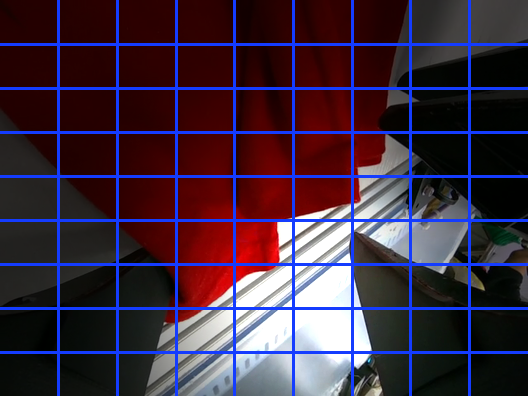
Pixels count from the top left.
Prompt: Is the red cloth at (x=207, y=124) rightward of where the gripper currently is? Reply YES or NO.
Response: NO

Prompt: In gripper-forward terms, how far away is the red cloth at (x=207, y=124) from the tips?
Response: 2.6 centimeters

